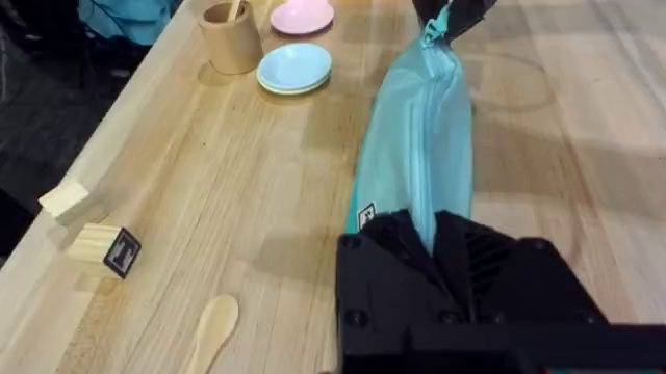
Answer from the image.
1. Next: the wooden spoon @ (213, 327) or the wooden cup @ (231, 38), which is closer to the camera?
The wooden spoon
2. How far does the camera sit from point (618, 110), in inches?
13.6in
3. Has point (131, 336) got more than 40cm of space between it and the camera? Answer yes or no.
No
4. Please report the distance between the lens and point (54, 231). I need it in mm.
312mm
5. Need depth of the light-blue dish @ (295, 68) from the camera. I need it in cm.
40.7cm
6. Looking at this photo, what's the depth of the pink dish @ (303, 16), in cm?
47.6cm
